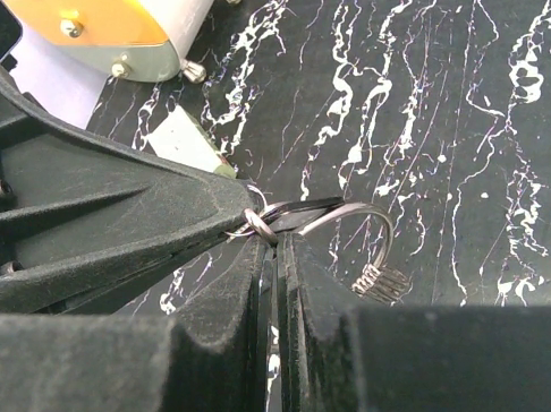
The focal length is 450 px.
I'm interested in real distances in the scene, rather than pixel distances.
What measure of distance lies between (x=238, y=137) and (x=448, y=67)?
229mm

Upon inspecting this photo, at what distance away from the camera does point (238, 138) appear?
1.633ft

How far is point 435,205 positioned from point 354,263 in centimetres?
8.3

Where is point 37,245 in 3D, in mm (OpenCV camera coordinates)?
(-74, 12, 140)

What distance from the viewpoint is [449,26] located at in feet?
1.387

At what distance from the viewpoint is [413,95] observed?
1.357 feet

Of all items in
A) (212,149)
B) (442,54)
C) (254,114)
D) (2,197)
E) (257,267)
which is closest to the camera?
(257,267)

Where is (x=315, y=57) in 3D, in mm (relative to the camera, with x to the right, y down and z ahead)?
(45, -166, 489)

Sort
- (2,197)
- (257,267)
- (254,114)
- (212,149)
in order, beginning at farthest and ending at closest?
(254,114) → (212,149) → (2,197) → (257,267)

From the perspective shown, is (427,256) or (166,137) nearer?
(427,256)

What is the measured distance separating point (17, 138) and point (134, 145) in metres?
0.441

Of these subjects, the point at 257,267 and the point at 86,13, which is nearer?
the point at 257,267

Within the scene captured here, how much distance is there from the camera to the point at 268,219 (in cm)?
14.7

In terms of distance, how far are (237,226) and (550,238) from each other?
0.898ft

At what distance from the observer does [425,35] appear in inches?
17.00

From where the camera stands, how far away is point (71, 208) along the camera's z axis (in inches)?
5.49

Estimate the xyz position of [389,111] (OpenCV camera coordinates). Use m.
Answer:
(0.109, -0.090, 0.420)

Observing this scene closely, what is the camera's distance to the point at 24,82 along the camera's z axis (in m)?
0.587

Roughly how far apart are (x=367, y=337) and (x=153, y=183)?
11.8 cm

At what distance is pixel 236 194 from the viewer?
0.146 meters

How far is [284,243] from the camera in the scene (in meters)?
0.137

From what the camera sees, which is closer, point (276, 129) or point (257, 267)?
point (257, 267)

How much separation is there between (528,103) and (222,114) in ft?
1.047
